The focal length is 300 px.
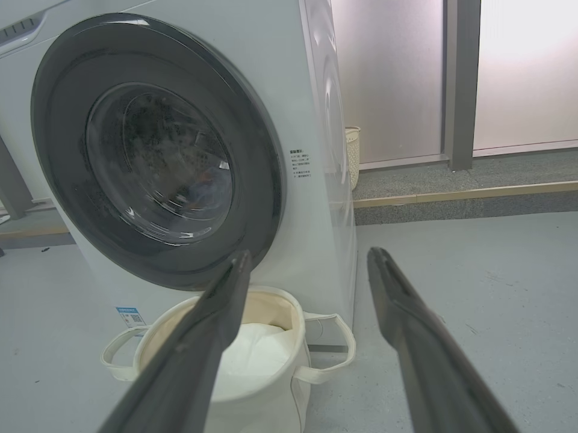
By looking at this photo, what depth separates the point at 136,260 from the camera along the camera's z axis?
0.631 metres

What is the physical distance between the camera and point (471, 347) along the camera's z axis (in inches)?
23.90

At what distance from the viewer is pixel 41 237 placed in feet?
5.422

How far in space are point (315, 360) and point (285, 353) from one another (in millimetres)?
144

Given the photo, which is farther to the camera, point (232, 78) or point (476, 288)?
point (476, 288)

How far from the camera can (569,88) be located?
3.476 ft

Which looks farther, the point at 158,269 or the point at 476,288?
the point at 476,288

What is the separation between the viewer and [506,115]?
1.159 metres

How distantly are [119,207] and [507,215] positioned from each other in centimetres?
122.1

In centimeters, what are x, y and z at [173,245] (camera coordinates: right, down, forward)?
(-23.5, 5.9, 62.2)

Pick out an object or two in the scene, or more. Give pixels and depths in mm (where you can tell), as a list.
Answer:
- grey pillar [458,84]: 1062 mm
- pale latticed bin [351,153]

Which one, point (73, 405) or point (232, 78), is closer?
point (232, 78)

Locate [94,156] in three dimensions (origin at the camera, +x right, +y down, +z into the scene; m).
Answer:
(-0.377, -0.116, 0.594)

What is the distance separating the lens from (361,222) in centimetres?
119.4

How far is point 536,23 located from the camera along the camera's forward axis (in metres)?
0.987

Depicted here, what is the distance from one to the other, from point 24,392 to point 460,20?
1715 millimetres

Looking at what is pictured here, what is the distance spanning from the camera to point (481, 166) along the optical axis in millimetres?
1181

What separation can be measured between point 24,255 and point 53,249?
0.182 metres
